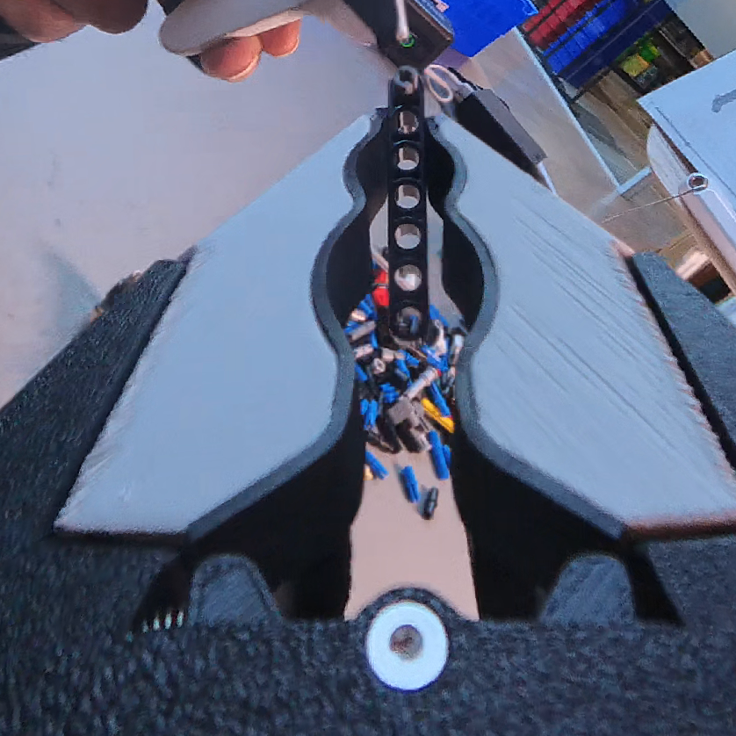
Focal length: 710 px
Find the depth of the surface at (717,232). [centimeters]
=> 40.8
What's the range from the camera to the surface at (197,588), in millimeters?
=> 66
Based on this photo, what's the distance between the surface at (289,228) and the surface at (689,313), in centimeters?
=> 5.4
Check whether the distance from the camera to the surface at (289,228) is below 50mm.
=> No.
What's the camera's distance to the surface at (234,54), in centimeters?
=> 18.9
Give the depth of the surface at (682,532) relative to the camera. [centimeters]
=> 6.7
